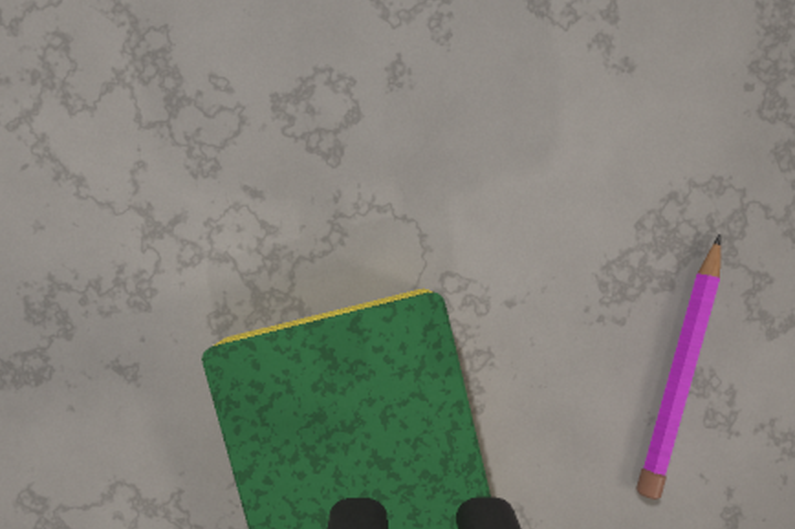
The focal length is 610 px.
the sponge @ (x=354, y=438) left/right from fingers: left: 17 millimetres
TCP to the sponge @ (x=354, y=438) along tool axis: 33 millimetres
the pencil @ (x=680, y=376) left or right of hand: right
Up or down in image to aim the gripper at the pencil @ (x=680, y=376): up
